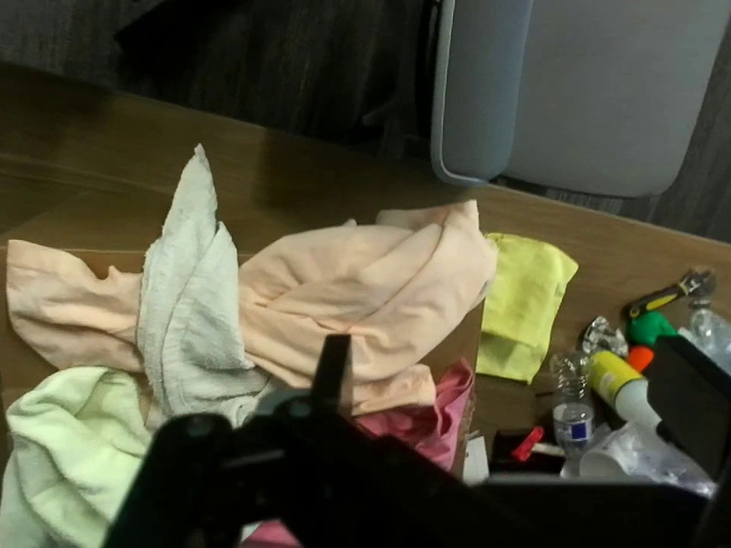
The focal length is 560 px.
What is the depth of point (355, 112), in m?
1.43
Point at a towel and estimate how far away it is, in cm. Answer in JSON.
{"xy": [204, 377], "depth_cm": 50.9}
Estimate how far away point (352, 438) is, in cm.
10.3
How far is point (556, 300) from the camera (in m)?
0.85
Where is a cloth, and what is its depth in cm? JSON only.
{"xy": [536, 269], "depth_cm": 83.2}
